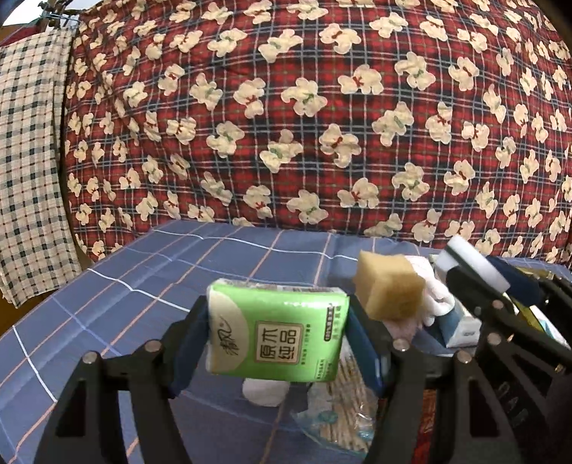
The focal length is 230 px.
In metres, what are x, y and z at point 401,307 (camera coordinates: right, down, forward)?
(0.105, 0.067, 0.184)

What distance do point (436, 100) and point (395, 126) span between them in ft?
0.334

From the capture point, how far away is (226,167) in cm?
42.6

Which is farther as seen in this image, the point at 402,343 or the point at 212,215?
the point at 212,215

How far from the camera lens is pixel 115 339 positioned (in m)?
0.175

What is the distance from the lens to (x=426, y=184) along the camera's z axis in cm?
36.6

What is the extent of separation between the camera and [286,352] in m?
0.098

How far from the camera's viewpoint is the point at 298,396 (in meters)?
0.149

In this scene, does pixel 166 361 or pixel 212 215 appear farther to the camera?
pixel 212 215

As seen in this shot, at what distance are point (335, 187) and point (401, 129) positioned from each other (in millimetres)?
161

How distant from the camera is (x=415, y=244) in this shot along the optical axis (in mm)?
428

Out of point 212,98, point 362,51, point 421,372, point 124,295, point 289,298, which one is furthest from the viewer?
point 212,98

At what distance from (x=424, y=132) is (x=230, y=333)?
16.41 inches

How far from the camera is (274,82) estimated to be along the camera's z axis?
0.344m

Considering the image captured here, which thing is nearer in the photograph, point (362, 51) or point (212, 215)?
point (362, 51)

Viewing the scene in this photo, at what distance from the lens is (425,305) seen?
192mm

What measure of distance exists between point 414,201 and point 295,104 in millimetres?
275

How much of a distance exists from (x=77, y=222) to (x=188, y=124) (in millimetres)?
560

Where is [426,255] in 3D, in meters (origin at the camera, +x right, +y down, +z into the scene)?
(0.261, 0.041, 0.374)

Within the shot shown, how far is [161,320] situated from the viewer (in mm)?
214

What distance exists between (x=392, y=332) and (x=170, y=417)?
0.644 feet

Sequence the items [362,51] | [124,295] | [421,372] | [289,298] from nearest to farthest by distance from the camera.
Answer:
1. [421,372]
2. [289,298]
3. [124,295]
4. [362,51]

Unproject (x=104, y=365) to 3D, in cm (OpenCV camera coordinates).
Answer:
(-6.9, 5.1, 5.7)
